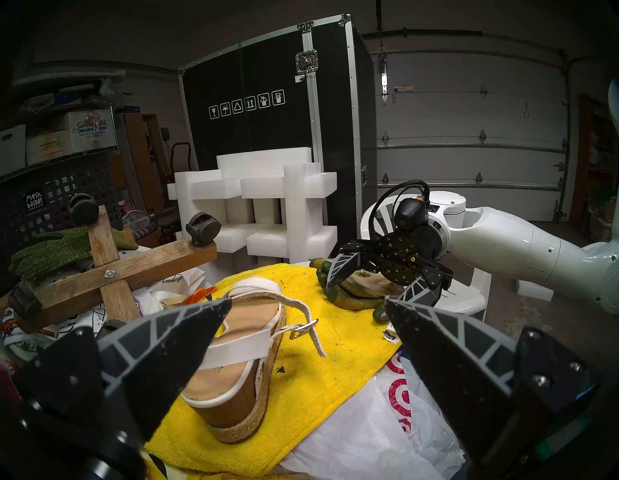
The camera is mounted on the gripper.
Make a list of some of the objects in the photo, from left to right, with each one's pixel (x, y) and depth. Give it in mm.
wooden caster dolly: [111, 282], 292 mm
white strap sandal: [229, 390], 161 mm
yellow towel: [306, 387], 219 mm
white plastic bag: [362, 439], 180 mm
green work glove: [363, 289], 379 mm
white plastic chair: [471, 300], 970 mm

